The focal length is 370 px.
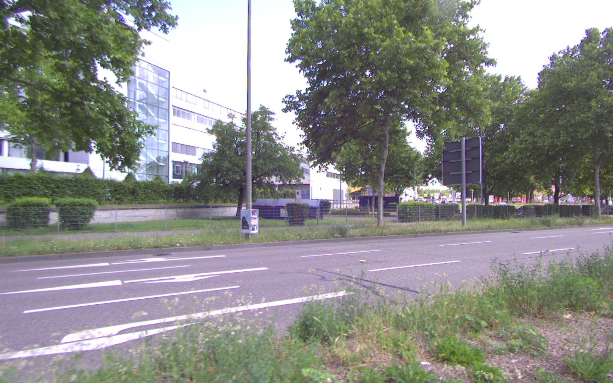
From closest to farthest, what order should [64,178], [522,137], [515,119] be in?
1. [64,178]
2. [522,137]
3. [515,119]

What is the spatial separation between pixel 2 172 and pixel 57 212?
4.18 metres

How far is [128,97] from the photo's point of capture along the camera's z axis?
42.0 feet

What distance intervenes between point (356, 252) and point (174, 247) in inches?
225

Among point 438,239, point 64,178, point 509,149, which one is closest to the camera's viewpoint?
point 438,239

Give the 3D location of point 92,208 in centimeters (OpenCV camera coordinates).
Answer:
(-1096, 83, 1867)

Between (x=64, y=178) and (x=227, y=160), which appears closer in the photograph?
(x=64, y=178)

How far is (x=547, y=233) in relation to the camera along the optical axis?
17295 millimetres

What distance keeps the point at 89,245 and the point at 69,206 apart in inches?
421

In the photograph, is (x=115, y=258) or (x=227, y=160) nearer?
(x=115, y=258)

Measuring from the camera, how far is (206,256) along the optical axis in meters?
10.2

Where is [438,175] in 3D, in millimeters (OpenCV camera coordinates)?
(14283, -1704, 40252)

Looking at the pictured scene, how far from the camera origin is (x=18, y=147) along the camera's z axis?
160 feet

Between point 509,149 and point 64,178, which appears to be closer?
point 64,178

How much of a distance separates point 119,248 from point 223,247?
316 centimetres

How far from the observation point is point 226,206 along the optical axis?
37.0m

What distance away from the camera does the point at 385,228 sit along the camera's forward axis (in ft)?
55.7

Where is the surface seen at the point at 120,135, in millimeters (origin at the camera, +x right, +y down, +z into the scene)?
(-7292, -2131, 14319)

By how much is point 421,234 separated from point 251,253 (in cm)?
974

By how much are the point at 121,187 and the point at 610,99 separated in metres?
36.0

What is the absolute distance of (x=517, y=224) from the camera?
21888 mm

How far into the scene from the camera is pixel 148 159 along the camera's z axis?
15.4 meters

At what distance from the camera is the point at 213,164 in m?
29.9
